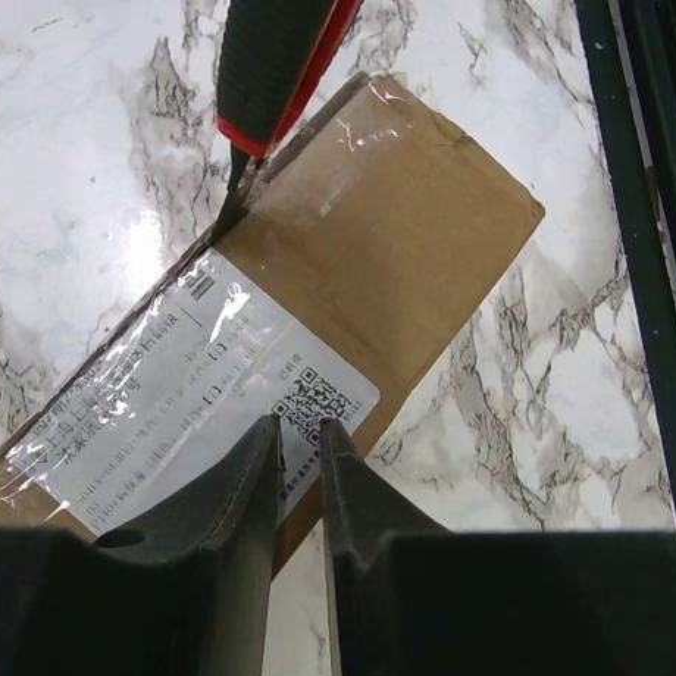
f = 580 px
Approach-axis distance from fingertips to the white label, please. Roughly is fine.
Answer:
2 centimeters along the approach axis.
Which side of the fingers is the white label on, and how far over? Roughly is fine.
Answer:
Maybe 2 centimeters left.
